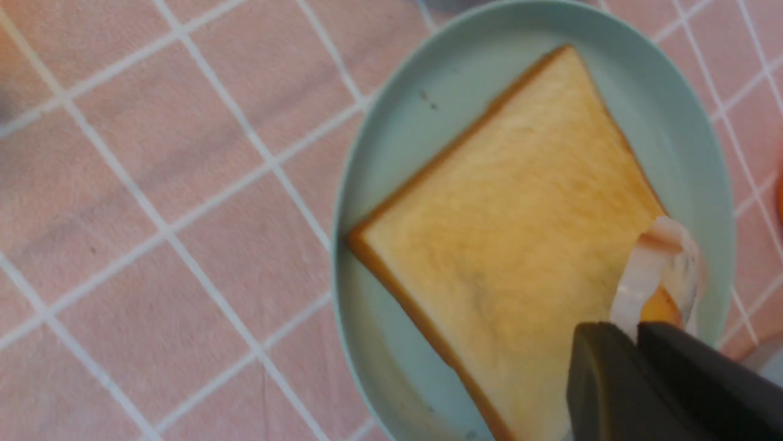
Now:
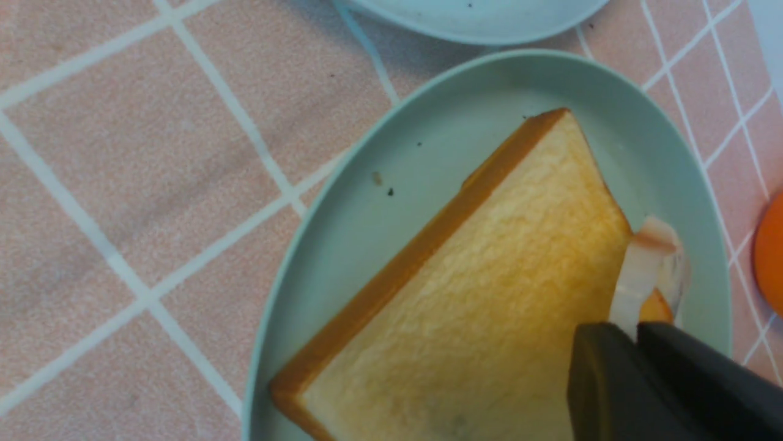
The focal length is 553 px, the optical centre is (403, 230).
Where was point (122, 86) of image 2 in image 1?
[254, 22]
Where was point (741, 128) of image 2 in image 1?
[765, 77]
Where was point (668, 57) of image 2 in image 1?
[684, 9]
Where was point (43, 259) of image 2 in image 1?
[206, 130]
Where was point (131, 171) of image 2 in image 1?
[258, 79]
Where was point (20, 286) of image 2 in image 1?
[193, 145]
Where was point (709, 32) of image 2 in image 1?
out of view
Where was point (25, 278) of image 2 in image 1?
[196, 141]
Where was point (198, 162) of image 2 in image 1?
[300, 75]
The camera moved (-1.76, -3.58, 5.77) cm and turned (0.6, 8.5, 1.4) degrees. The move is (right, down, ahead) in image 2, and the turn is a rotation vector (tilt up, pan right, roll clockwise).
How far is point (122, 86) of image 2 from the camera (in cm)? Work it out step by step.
In image 1: (254, 22)
Lens distortion: small
With the camera's turn undone = (254, 22) rotated by (-0.6, -8.5, -1.4) degrees = (157, 22)
Parallax in y = 22 - 86 = -64 px
Pixels from centre = 22 - 230 = -208 px
Depth = (focal length * move down - pixels from centre * move ahead) / parallax = (553 * (-3.58) - (-208) * 5.77) / (-64) = (-1979.74 - (-1200.16)) / (-64) = -779.58 / (-64) = 12.2 cm
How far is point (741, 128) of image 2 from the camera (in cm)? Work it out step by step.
In image 1: (765, 77)
Lens distortion: small
With the camera's turn undone = (765, 77) rotated by (-0.6, -8.5, -1.4) degrees = (653, 88)
Parallax in x = 653 - 741 = -88 px
Pixels from centre = 653 - 403 = 250 px
Depth = (focal length * move right - pixels from centre * move ahead) / parallax = (553 * (-1.76) - 250 * 5.77) / (-88) = (-973.28 - 1442.5) / (-88) = -2415.78 / (-88) = 27.5 cm
